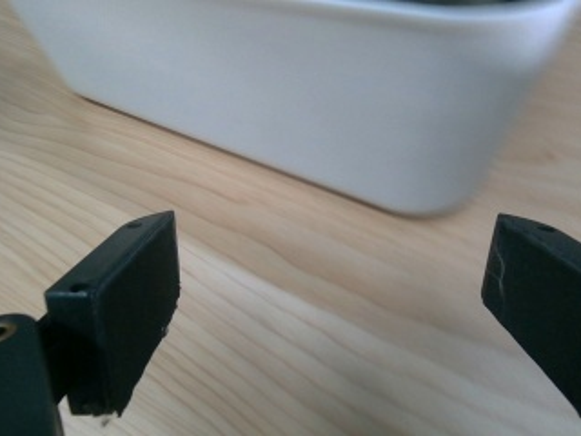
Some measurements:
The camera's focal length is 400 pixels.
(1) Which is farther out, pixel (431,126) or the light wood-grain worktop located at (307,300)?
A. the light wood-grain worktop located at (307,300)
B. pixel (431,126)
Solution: A
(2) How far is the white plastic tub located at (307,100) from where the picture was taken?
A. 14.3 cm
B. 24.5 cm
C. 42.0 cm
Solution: A
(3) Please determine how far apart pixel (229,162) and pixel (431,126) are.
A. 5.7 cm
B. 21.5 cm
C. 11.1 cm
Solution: C
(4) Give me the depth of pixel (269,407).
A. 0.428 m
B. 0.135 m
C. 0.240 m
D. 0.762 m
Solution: B
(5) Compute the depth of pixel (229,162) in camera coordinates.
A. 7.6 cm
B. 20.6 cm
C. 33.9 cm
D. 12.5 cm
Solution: B
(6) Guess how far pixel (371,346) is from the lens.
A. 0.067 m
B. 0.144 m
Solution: B
